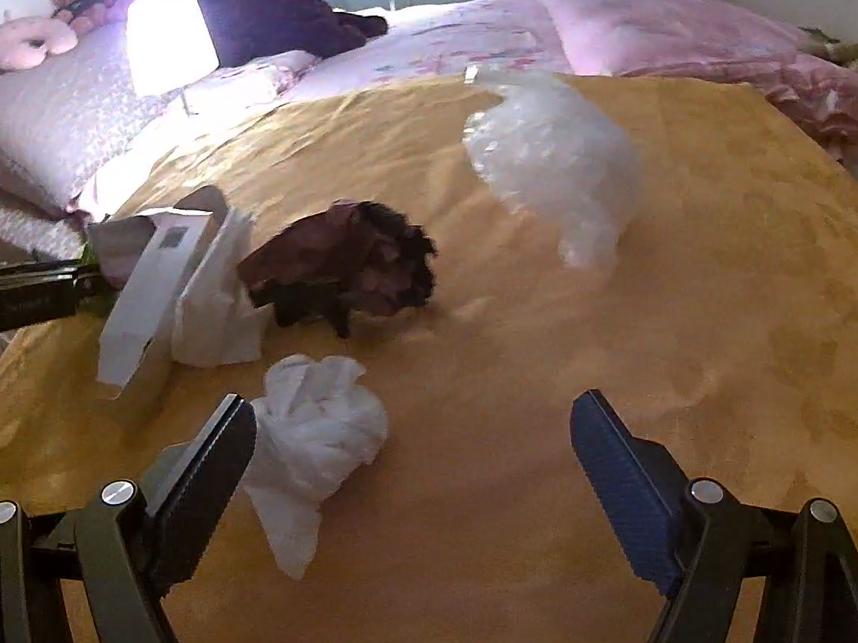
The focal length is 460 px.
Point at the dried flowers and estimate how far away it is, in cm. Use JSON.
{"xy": [358, 256], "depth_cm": 18.1}
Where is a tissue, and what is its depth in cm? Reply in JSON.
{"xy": [317, 432], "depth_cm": 12.4}
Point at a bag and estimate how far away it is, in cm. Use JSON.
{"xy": [555, 163], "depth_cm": 18.5}
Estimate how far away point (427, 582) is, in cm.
10.9
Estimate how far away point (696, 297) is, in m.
0.169
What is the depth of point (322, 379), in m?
0.138
